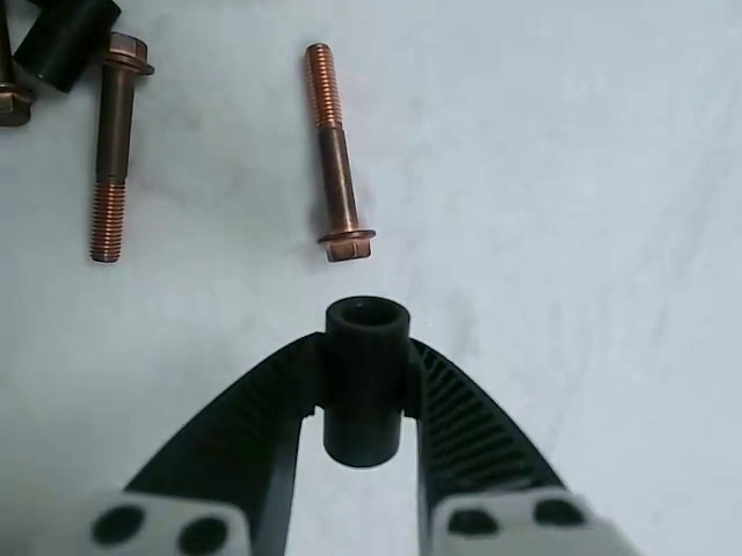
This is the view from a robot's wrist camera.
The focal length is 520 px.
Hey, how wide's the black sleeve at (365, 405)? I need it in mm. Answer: 21 millimeters
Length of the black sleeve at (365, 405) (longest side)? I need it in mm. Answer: 44 millimeters
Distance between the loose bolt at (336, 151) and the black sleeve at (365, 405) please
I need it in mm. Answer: 93 millimeters
